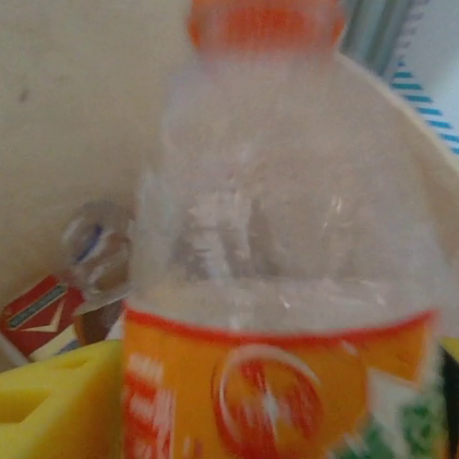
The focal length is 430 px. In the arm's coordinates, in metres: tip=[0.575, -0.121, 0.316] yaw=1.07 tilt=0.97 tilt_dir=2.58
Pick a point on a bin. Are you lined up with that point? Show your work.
Bin: at (24, 99)
Going straight down, the gripper lands at: (276, 360)
Error right in the picture ≈ -0.102 m
Error up in the picture ≈ 0.111 m
Picture right, in the arm's axes = (cos(yaw), sin(yaw)) = (cos(1.07), sin(1.07)) = (0.480, 0.877)
Picture up, in the arm's axes = (-sin(yaw), cos(yaw)) = (-0.877, 0.480)
Move = error right × picture right + error up × picture up = -0.102 × (0.480, 0.877) + 0.111 × (-0.877, 0.480) = (-0.146, -0.036) m
New position = tip + move = (0.575, -0.121) + (-0.146, -0.036) = (0.429, -0.157) m
Length of the move = √((-0.146)² + (-0.036)²) = 0.150 m
Lined up (within 0.02 m)? 0.150 ≥ 0.02, so no
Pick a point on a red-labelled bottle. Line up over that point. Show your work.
Red-labelled bottle: at (40, 317)
Going straight down, the gripper lands at: (276, 360)
Error right in the picture ≈ -0.126 m
Error up in the picture ≈ 0.049 m
Picture right, in the arm's axes = (cos(yaw), sin(yaw)) = (cos(1.07), sin(1.07)) = (0.480, 0.877)
Picture up, in the arm's axes = (-sin(yaw), cos(yaw)) = (-0.877, 0.480)
Move = error right × picture right + error up × picture up = -0.126 × (0.480, 0.877) + 0.049 × (-0.877, 0.480) = (-0.103, -0.087) m
New position = tip + move = (0.575, -0.121) + (-0.103, -0.087) = (0.472, -0.208) m
Length of the move = √((-0.103)² + (-0.087)²) = 0.135 m
Lined up to begin with (within 0.02 m)? 0.135 ≥ 0.02, so no
